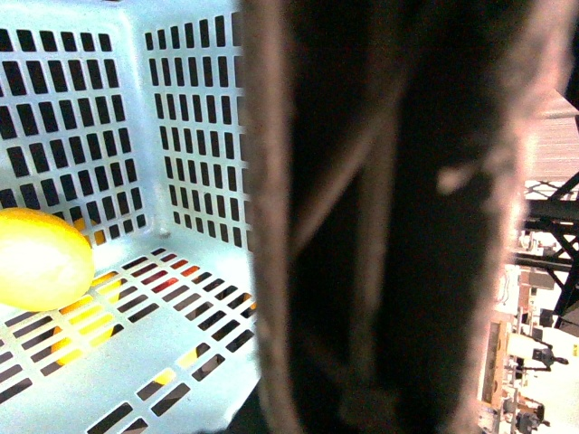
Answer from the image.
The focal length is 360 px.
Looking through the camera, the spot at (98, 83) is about 29 centimeters away.
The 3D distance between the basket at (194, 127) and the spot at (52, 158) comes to 11 centimeters.
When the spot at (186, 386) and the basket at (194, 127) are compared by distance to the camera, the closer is the spot at (186, 386).
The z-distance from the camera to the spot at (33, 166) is 26 centimeters.
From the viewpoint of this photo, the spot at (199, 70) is 27 centimeters away.
